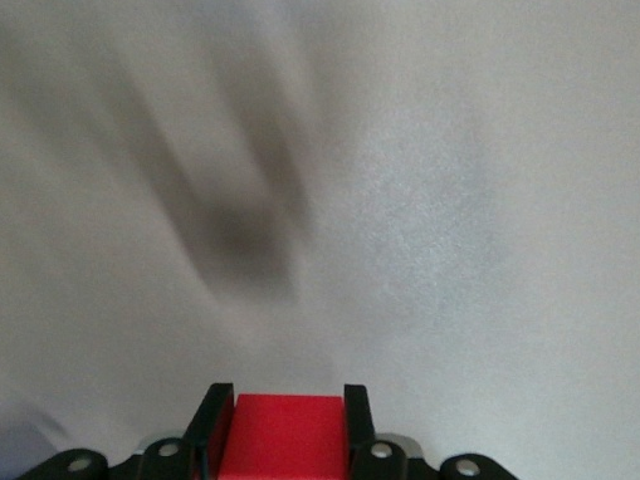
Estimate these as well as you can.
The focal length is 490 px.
Query: What's the camera depth reading for pixel column 133, row 132?
Result: About 15.8 cm
Query: For this image, determine the depth of the red cube at column 283, row 458.
Result: About 12.2 cm
Query: Which has the larger distance to the camera, pixel column 299, row 259 or pixel column 415, row 10?
Result: Pixel column 299, row 259
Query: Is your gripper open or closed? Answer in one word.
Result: Closed
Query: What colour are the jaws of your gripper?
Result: The jaws of my gripper are black.
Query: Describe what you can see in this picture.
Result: A black gripper holds a red block at the bottom of the view, in front of a plain, pale greyish surface with blurry shadows on it.
